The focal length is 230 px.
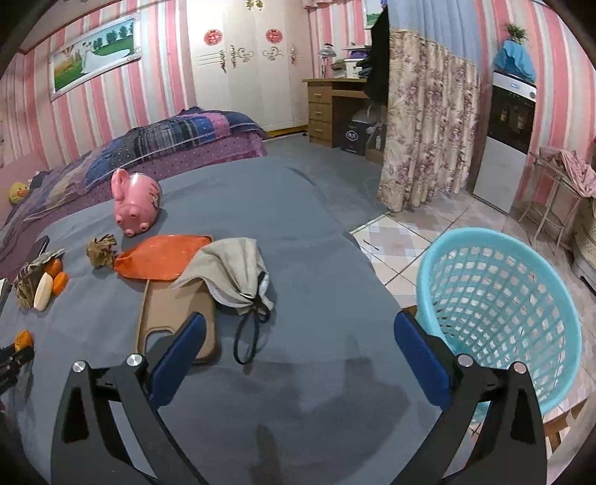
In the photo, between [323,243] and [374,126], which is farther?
[374,126]

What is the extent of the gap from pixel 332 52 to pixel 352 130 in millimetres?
952

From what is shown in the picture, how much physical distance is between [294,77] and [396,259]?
269.4 cm

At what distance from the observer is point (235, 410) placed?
121 millimetres

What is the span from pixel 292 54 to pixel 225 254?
123.48 inches

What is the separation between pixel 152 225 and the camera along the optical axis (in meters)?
0.299

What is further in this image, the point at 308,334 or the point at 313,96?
the point at 313,96

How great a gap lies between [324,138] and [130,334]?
2441mm

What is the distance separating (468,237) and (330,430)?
0.901ft

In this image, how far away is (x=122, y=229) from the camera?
272 mm

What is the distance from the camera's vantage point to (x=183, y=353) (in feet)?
0.259

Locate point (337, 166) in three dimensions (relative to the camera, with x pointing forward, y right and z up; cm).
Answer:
(178.0, 31.7, 63.7)

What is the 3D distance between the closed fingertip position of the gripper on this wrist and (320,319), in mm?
55

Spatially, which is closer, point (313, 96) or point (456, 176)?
point (456, 176)

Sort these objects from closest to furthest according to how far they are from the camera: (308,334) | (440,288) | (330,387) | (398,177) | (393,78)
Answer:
1. (330,387)
2. (308,334)
3. (440,288)
4. (393,78)
5. (398,177)

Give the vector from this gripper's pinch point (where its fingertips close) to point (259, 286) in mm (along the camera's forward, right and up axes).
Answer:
(52, -33, 4)

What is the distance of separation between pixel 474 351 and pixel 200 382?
442 millimetres

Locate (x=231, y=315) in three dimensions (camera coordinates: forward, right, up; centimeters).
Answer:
(18.2, -5.7, -5.9)

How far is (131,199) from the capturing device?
0.832 feet

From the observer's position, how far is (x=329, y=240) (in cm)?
24.8

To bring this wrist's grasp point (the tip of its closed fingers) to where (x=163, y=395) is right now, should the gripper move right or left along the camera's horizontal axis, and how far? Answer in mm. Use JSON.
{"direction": "left", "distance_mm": 48}

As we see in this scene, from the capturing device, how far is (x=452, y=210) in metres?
1.226

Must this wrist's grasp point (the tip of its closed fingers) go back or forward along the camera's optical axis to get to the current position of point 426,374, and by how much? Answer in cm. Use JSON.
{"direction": "back", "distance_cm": 6.1}

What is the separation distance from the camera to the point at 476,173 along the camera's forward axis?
1.330m

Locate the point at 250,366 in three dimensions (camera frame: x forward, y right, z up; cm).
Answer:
(14.7, -3.5, -8.8)

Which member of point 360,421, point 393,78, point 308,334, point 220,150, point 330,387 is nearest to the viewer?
point 360,421

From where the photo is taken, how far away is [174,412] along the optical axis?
0.114 metres
